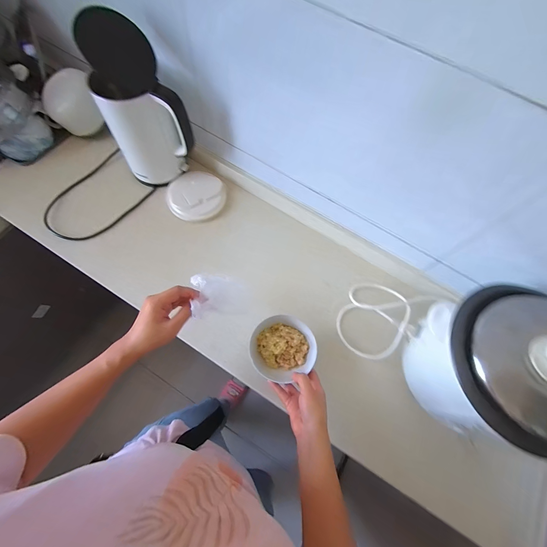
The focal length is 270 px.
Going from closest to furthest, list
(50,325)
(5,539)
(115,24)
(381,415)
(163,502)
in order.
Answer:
(5,539)
(163,502)
(115,24)
(381,415)
(50,325)

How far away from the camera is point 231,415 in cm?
124.0

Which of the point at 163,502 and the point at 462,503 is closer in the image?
the point at 163,502

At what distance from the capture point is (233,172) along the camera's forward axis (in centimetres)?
69.2

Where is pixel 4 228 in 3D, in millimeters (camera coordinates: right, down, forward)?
(-694, -117, 700)

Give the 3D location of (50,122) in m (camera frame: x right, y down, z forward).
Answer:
(-0.607, -0.410, 0.738)

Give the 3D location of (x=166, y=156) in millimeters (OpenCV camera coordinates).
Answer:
(-257, -280, 649)

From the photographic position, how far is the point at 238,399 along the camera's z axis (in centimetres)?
126.4

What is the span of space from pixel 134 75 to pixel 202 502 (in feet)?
2.398

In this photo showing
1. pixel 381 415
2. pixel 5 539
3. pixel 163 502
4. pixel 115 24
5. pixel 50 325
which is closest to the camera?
pixel 5 539

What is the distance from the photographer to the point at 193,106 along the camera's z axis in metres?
0.596

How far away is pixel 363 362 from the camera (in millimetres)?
727

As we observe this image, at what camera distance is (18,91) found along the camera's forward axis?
2.143 ft

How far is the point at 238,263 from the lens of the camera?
0.726m

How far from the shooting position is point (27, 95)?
2.203ft

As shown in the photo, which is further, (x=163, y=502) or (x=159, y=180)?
(x=159, y=180)

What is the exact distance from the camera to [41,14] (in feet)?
2.188

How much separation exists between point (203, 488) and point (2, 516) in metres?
0.137

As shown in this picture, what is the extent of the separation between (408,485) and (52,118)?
1260 mm

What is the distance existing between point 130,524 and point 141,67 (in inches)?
28.57

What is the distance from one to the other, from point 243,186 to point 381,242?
0.367 m

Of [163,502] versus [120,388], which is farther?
[120,388]

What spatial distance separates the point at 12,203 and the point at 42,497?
31.23 inches
